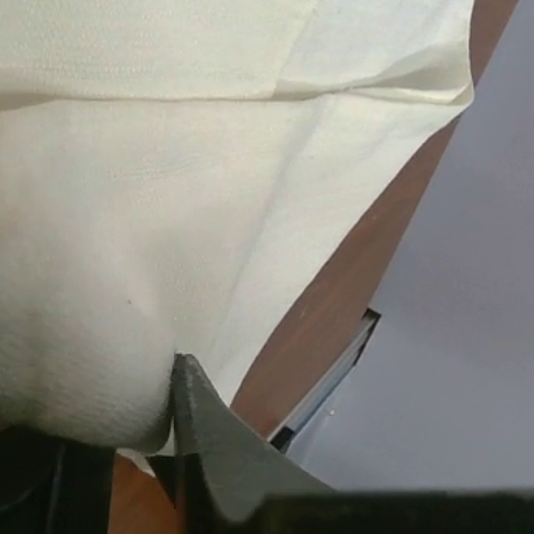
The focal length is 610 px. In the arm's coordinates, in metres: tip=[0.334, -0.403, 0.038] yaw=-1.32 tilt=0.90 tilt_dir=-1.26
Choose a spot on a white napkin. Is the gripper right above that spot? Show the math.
White napkin: at (110, 235)
Spot straight below the gripper: (84, 319)
Error right in the picture ≈ 0.004 m
Error up in the picture ≈ 0.031 m
Picture right, in the arm's axes = (cos(yaw), sin(yaw)) = (cos(-1.32), sin(-1.32)) = (0.248, -0.969)
Picture up, in the arm's axes = (-sin(yaw), cos(yaw)) = (0.969, 0.248)
Move = error right · picture right + error up · picture up = 0.004 · (0.248, -0.969) + 0.031 · (0.969, 0.248) = (0.031, 0.004) m
Goal = tip + move = (0.334, -0.403) + (0.031, 0.004) = (0.365, -0.399) m
Length of the move = √(0.031² + 0.004²) = 0.031 m
Lined up (within 0.02 m)? 0.031 ≥ 0.02, so no
